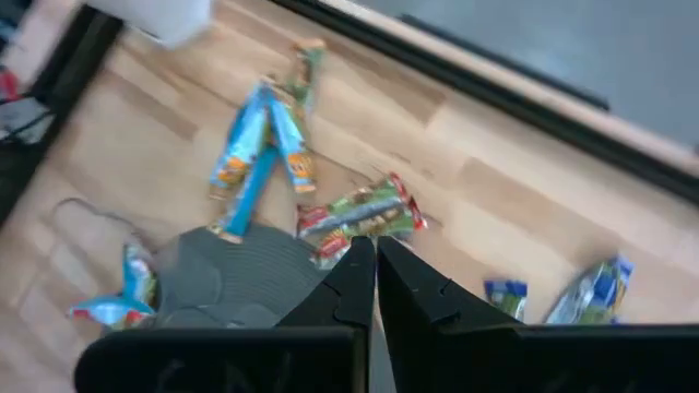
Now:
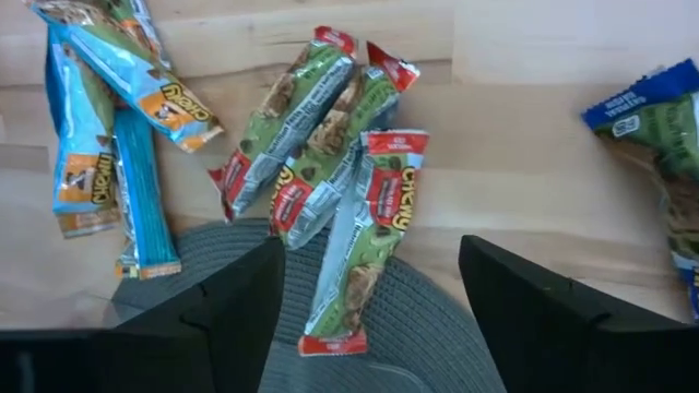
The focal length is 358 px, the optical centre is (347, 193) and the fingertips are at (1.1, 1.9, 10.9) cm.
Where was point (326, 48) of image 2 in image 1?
[392, 187]
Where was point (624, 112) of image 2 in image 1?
[498, 290]
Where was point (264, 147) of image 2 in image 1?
[337, 213]
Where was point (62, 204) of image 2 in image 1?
[214, 178]
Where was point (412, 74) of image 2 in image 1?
[423, 225]
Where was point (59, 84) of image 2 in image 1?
[247, 118]
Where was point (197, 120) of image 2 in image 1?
[308, 177]
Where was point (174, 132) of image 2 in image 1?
[296, 179]
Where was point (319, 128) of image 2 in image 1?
[368, 220]
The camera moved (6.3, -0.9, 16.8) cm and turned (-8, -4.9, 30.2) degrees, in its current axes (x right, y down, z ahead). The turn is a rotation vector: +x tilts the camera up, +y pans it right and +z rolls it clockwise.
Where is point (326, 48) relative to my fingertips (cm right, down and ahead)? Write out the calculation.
Same point in image 1: (392, 187)
Lens distortion: small
Corrected for the turn = (392, 187) rotated by (8, 4.9, -30.2) degrees = (401, 108)
Disparity in x = 401 - 326 = 75 px
Pixels from centre = 401 - 347 = 54 px
Depth = (focal length * move right - pixels from centre * move ahead) / disparity = (358 * 6.3 - 54 * 16.8) / 75 = (2255.4 - 907.2) / 75 = 1348.2 / 75 = 18.0 cm
Right of the camera = (x - centre x) * depth / focal length = (326 - 347) * 18.0 / 358 = -1.1 cm
Down from the camera = (y - centre y) * depth / focal length = (48 - 193) * 18.0 / 358 = -7.3 cm
From the fingertips = (right, down, depth) - fingertips = (-1.1, -7.3, 18.0) - (1.1, 1.9, 10.9) = (-2.2, -9.2, 7.1) cm
Is that point where the fingertips would close? no
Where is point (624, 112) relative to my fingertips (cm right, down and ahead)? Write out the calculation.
Same point in image 1: (498, 290)
Lens distortion: small
Corrected for the turn = (498, 290) rotated by (8, 4.9, -30.2) degrees = (549, 144)
Disparity in x = 549 - 624 = -75 px
Pixels from centre = 549 - 347 = 202 px
Depth = (focal length * move right - pixels from centre * move ahead) / disparity = (358 * 6.3 - 202 * 16.8) / (-75) = (2255.4 - 3393.6) / (-75) = -1138.2 / (-75) = 15.2 cm
Right of the camera ~ 12.0 cm
Down from the camera ~ -3.5 cm
From the fingertips = (right, down, depth) - fingertips = (12.0, -3.5, 15.2) - (1.1, 1.9, 10.9) = (10.9, -5.4, 4.3) cm
Is that point where the fingertips would close? no
